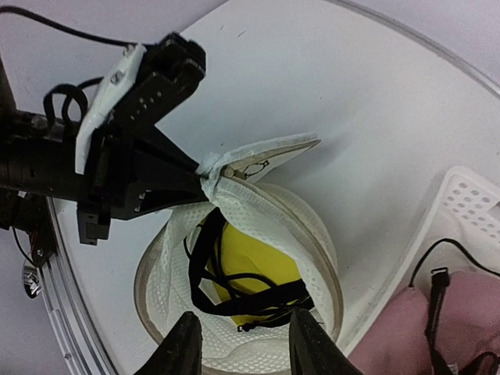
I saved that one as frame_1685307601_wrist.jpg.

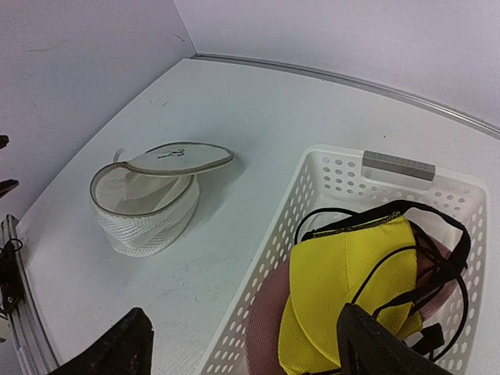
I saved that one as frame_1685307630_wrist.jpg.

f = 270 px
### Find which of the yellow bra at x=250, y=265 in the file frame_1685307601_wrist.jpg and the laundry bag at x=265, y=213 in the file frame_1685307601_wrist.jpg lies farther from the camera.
The yellow bra, by depth.

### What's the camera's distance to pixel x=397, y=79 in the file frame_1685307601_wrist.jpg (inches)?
13.2 inches.

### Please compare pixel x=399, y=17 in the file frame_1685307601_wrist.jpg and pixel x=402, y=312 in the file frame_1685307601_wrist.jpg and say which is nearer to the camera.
Pixel x=402, y=312 in the file frame_1685307601_wrist.jpg.

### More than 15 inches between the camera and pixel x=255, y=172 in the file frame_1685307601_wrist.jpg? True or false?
false

